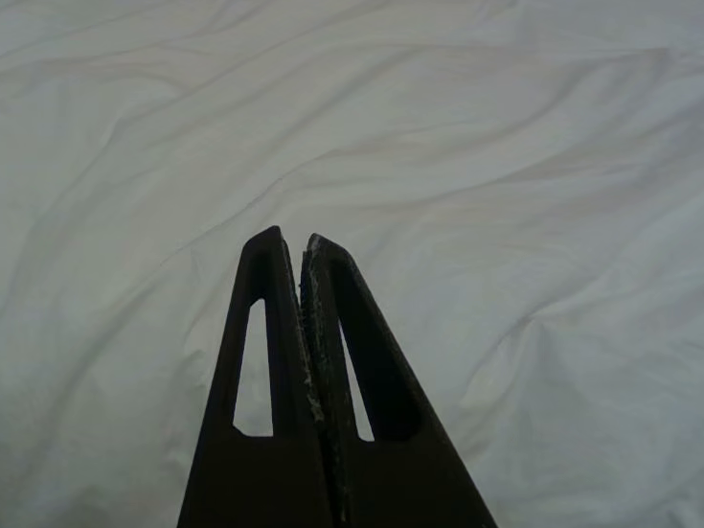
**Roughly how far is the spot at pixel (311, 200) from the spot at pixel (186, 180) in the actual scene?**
93 mm.

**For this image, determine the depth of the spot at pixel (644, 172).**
502 mm.

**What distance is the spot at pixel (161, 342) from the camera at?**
373 mm.

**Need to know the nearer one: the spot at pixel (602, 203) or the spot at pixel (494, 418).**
The spot at pixel (494, 418).

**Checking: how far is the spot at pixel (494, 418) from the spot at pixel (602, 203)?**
182 mm.

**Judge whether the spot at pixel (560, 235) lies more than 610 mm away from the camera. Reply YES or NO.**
NO.

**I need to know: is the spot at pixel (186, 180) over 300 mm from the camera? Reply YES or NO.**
YES.

